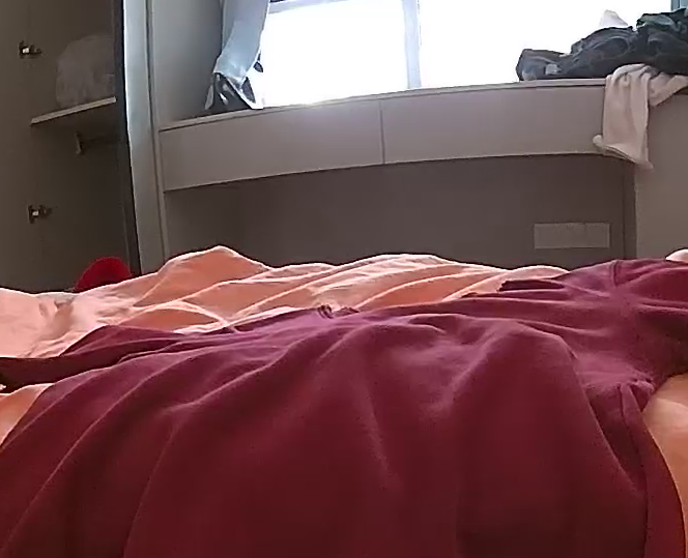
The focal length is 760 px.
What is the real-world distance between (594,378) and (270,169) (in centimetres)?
192.0

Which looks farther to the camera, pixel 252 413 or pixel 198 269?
pixel 198 269

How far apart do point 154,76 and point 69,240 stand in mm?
704

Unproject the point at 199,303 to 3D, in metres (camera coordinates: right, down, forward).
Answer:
(-0.165, 0.025, 0.875)

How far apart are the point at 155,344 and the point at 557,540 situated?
0.416 m

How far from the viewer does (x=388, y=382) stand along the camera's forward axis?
1.251 feet

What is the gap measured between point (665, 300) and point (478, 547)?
309mm

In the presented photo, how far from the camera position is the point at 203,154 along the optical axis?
227.0 cm

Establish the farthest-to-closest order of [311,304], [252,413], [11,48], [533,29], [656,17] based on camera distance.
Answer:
[533,29]
[11,48]
[656,17]
[311,304]
[252,413]

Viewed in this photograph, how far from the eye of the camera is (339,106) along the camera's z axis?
214.4 cm

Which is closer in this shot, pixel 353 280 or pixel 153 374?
pixel 153 374

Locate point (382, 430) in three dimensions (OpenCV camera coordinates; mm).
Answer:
(18, 69, 348)

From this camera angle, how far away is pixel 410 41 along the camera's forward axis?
2717mm

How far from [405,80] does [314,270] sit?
1.849 metres

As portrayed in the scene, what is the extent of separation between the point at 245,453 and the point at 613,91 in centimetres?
182.0

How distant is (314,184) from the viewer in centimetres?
267.0

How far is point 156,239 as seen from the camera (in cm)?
224.0

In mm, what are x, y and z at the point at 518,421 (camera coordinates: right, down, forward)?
(79, 65, 341)

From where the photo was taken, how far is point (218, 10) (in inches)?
103.91

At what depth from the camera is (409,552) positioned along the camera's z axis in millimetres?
292

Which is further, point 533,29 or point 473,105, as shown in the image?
point 533,29

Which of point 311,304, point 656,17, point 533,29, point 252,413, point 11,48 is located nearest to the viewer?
point 252,413

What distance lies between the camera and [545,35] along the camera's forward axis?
269.7 centimetres
